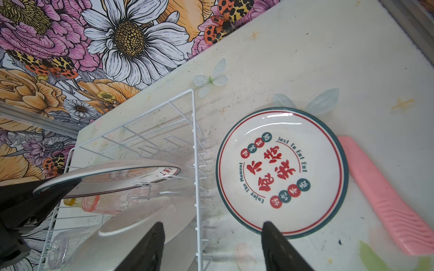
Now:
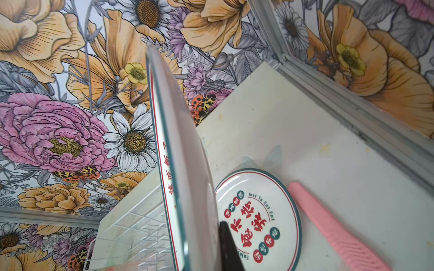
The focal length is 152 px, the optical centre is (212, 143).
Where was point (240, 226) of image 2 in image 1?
[259, 169]
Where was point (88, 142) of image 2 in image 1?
[60, 17]
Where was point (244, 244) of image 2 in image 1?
[261, 188]
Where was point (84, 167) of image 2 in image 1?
[55, 57]
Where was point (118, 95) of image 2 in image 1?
out of view
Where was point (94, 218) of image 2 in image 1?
[71, 127]
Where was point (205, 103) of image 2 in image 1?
[236, 11]
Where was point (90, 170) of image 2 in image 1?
[64, 64]
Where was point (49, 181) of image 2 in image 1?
[5, 63]
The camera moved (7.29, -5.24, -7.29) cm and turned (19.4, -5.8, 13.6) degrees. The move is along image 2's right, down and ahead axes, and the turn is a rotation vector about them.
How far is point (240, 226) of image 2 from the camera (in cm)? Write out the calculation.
Match in image 1: (259, 169)
Lens distortion: small, but non-square pixels can throw off triangulation
Depth by eye ≈ 31.2 cm
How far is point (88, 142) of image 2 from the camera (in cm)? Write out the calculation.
Match in image 1: (60, 17)
Lens distortion: small, but non-square pixels can throw off triangulation
Depth by eye ≈ 54.7 cm
